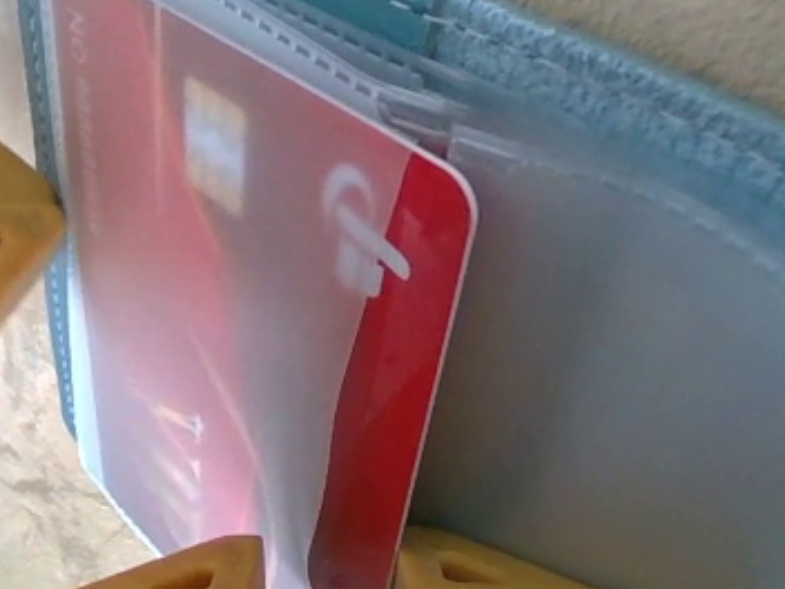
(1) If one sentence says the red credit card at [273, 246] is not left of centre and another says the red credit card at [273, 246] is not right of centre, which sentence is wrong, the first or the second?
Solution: the first
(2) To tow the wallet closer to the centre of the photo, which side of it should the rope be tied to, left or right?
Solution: left
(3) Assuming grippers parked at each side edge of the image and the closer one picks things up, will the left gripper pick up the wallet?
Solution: no
